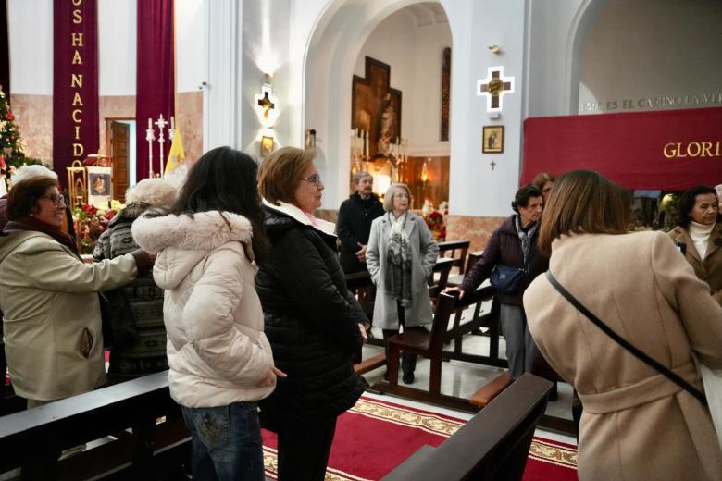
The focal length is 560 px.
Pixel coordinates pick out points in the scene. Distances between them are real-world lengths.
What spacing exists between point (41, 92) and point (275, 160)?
12284mm

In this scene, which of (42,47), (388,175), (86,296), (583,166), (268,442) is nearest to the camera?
(86,296)

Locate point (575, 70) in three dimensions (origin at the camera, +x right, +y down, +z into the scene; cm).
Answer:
(326, -259, 851)

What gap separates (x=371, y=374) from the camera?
15.7ft

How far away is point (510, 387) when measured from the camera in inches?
76.0

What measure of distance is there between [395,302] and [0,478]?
2.87 meters

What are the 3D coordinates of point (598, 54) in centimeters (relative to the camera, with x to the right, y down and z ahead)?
(510, -401, 1200)

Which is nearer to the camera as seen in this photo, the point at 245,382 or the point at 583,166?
the point at 245,382

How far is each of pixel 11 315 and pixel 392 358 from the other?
2642 mm

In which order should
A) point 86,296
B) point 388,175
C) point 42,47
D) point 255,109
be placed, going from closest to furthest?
point 86,296 → point 255,109 → point 42,47 → point 388,175

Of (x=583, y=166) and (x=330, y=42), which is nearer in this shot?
(x=583, y=166)

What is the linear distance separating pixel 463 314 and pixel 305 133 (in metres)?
5.26

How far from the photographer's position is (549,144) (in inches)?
311

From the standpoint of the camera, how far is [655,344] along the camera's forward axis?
1576 millimetres

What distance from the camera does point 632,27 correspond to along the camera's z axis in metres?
11.5

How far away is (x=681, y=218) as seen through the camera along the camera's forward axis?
12.7 feet

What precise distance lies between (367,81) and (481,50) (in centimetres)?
679

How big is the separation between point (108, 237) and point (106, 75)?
11.0 metres

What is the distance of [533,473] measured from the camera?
3057 millimetres

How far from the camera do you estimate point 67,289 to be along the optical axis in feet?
8.10

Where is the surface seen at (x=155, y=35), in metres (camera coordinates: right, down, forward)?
(-4.35, -4.33, 11.81)

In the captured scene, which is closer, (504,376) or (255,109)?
(504,376)

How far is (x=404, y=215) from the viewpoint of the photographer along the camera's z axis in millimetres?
4625
